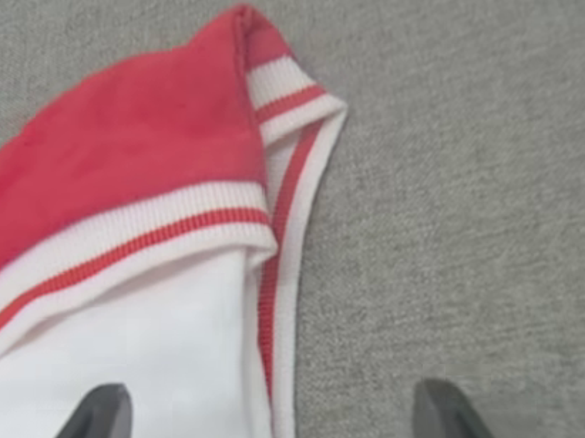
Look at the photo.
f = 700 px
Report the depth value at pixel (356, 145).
Approx. 13.6 centimeters
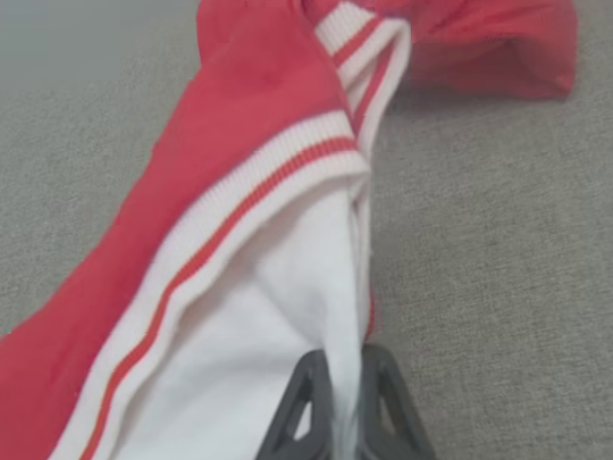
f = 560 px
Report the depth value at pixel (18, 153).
Approx. 33.9 centimeters
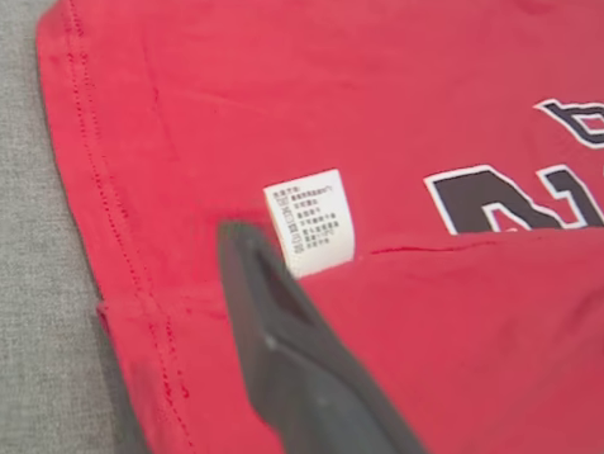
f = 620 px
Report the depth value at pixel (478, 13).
Approx. 33.2 centimeters
